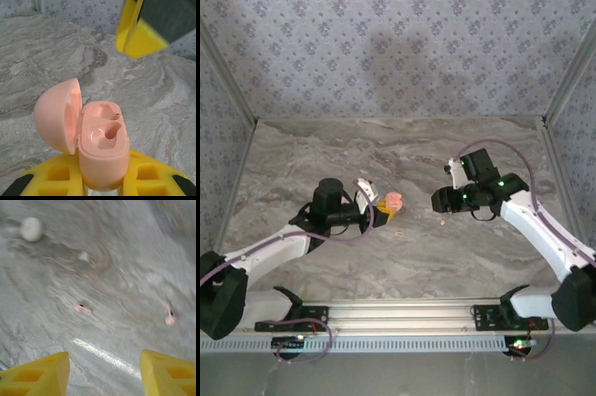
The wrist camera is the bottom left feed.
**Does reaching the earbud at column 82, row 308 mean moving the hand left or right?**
left

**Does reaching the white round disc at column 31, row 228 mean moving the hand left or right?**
left

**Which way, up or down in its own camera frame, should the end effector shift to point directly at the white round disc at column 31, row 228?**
up

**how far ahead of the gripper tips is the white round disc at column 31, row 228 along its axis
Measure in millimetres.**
289

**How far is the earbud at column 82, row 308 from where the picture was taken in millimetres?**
287

